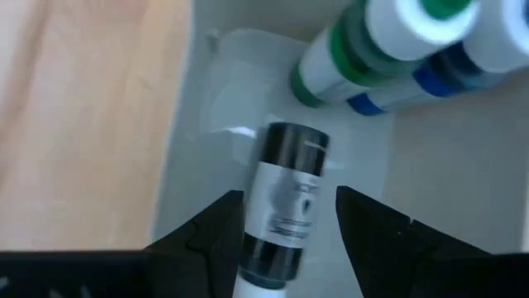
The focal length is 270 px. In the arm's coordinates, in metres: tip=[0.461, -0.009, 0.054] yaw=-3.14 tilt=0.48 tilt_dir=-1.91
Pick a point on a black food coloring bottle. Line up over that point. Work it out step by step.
Black food coloring bottle: at (288, 203)
Spot straight below the gripper: (284, 193)
Error right in the picture ~ 0.003 m
Error up in the picture ~ -0.004 m
Picture right, in the arm's axes = (cos(yaw), sin(yaw)) = (cos(-3.14), sin(-3.14)) = (-1.000, -0.002)
Picture up, in the arm's axes = (-sin(yaw), cos(yaw)) = (0.002, -1.000)
Move = error right * picture right + error up * picture up = 0.003 * (-1.000, -0.002) + (-0.004) * (0.002, -1.000) = (-0.003, 0.004) m
Goal = tip + move = (0.461, -0.009) + (-0.003, 0.004) = (0.458, -0.005) m
Length of the move = sqrt((-0.003)**2 + 0.004**2) = 0.005 m
Lined up before the move (within 0.02 m)? 0.005 < 0.02, so yes
